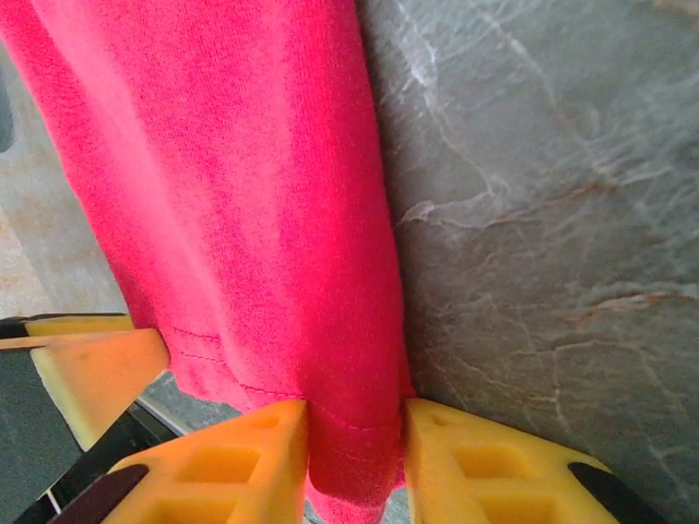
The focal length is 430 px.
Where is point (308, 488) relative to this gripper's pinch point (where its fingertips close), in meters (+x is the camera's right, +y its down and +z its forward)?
(-0.011, 0.021, 0.010)

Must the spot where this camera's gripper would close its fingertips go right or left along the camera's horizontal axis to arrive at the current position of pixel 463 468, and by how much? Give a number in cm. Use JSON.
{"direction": "right", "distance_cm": 1.8}

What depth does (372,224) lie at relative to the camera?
0.072 m

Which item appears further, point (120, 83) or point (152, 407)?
point (152, 407)

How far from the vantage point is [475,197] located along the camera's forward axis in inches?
2.44

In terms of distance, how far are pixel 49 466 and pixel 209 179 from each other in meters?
0.109

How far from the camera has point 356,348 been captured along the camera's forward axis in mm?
79

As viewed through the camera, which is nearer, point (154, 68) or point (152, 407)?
point (154, 68)

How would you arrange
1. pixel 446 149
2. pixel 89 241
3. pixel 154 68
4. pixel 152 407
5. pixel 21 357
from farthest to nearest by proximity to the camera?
1. pixel 152 407
2. pixel 89 241
3. pixel 21 357
4. pixel 154 68
5. pixel 446 149

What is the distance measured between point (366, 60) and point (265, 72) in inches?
0.65

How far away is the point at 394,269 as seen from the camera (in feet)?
0.249

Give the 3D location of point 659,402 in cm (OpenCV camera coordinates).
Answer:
(4.0, 1.9, 5.5)

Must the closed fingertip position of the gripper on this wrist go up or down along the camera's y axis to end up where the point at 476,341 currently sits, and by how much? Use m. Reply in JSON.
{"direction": "up", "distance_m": 0.021}

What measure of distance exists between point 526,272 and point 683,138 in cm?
2.5

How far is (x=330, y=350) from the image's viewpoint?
82mm

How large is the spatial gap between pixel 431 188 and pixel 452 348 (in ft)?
0.098

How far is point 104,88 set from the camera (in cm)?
10.3

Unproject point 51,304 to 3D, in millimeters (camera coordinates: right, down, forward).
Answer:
(-412, 62, 577)

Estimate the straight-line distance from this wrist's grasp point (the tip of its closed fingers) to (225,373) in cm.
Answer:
5.8

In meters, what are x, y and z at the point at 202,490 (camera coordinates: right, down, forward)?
(-0.021, 0.032, 0.058)

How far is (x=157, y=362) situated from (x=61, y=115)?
3.46 inches

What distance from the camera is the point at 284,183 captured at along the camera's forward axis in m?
0.075

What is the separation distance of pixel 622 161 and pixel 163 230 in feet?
0.385

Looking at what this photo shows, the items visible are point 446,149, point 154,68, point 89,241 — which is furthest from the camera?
point 89,241

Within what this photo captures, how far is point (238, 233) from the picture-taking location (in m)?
0.090

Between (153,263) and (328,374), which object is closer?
(328,374)

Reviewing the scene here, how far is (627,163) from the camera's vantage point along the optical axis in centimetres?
4.7
